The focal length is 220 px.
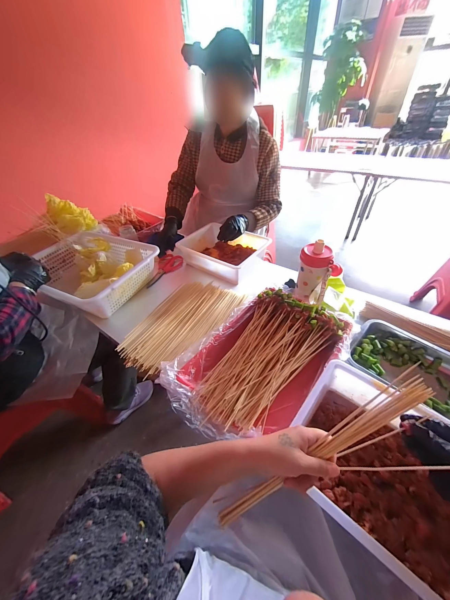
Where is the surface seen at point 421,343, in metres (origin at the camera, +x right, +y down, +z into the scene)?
(0.502, 0.111, 0.571)

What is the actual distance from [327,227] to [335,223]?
80 millimetres

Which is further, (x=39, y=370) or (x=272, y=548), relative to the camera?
(x=39, y=370)

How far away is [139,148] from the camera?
2041 mm

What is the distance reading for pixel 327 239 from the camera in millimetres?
2209

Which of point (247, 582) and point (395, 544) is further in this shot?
point (395, 544)

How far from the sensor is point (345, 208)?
82.51 inches

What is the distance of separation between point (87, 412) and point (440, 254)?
2.376 m

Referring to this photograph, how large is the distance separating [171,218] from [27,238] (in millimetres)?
603

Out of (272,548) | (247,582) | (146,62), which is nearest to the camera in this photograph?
(247,582)

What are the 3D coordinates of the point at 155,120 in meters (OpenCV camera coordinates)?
(-0.616, -1.598, 1.996)

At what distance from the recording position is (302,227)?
2359mm

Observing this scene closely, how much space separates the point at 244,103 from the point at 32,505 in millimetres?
1779

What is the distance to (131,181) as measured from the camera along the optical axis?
7.045 ft

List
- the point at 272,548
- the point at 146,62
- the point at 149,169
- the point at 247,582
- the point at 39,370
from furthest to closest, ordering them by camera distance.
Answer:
the point at 149,169
the point at 146,62
the point at 39,370
the point at 272,548
the point at 247,582

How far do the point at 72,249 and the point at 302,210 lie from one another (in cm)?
217.9

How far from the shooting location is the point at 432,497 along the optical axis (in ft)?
1.188

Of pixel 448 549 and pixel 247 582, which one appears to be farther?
pixel 448 549

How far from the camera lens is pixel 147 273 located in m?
0.813

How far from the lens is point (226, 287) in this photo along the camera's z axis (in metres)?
0.823

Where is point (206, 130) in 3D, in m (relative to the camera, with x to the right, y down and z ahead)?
(-0.076, -0.704, 0.931)

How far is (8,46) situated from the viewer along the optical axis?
1120 millimetres

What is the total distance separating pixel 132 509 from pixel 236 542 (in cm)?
20.9
